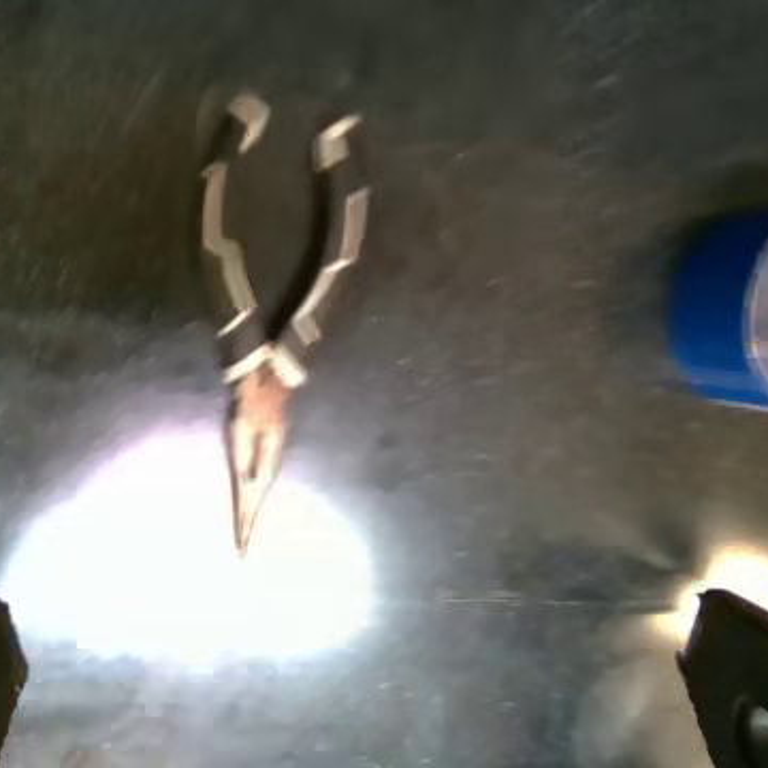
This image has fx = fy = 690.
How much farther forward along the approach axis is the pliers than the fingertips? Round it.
Approximately 17 cm
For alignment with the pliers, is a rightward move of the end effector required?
Nope
